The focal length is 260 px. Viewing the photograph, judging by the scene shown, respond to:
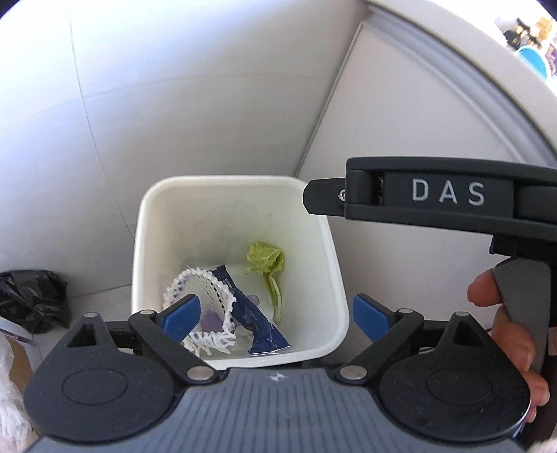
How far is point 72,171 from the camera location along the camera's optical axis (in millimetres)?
287

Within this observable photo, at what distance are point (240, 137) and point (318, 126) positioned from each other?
0.404 feet

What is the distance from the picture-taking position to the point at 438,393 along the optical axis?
4.5cm

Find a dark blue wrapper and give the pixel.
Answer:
(258, 324)

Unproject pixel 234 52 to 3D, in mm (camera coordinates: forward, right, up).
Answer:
(255, -50, 223)

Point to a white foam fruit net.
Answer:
(205,300)

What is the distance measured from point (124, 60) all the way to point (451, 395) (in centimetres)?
35.5

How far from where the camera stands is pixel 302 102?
358 millimetres

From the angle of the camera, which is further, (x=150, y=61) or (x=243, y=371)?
(x=150, y=61)

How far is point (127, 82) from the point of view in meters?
0.23

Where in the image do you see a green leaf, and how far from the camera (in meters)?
[266, 265], 0.395 meters

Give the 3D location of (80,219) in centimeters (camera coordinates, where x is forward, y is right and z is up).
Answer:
(36.8, -34.8, 3.1)

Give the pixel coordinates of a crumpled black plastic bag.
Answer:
[31,300]

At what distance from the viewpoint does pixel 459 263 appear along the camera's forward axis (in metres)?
0.21

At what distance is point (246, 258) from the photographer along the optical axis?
0.44 meters

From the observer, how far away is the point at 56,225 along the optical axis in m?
0.35

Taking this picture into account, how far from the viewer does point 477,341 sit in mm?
66

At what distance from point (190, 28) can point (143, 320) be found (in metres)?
0.29

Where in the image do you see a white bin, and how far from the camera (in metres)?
[240, 185], 0.313 metres

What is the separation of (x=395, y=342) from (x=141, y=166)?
1.281ft

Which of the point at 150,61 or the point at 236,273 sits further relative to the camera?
the point at 236,273

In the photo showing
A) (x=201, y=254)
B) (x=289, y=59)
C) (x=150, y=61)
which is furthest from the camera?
(x=201, y=254)
